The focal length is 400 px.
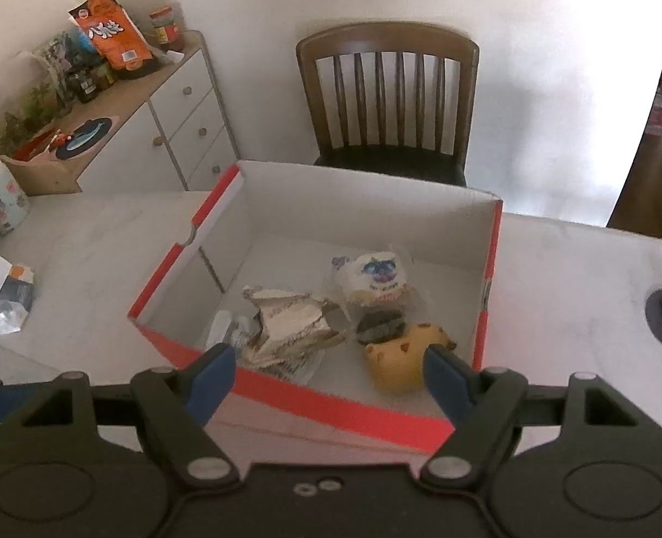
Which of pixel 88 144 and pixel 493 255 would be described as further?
pixel 88 144

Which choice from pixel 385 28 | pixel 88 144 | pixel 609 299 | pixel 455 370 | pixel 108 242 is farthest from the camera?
pixel 385 28

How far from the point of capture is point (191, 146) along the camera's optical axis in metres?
1.020

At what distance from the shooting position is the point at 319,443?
13.28 inches

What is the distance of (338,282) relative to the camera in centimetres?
39.2

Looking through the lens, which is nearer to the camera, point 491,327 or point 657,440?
point 657,440

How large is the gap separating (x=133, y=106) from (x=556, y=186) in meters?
1.220

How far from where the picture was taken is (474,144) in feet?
3.616

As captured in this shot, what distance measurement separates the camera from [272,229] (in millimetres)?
488

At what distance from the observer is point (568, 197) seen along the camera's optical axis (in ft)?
3.804

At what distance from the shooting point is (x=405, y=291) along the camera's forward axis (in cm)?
38.4

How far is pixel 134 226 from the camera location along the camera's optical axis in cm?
54.9

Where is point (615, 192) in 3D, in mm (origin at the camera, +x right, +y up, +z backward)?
(937, 244, -1089)

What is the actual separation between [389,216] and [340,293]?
0.093m

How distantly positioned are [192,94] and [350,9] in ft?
1.536

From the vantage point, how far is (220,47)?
1000 mm

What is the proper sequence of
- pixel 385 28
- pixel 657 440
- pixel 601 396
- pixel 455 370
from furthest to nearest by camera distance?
pixel 385 28
pixel 455 370
pixel 601 396
pixel 657 440

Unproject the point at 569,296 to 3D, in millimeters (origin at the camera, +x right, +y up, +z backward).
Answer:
(259, -32, -389)

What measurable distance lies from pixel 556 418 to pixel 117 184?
0.865 meters

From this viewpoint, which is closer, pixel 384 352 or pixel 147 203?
pixel 384 352

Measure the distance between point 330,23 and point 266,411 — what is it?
928 mm

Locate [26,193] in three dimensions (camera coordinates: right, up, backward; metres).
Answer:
(-0.623, 0.148, -0.652)

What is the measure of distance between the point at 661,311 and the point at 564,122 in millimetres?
815
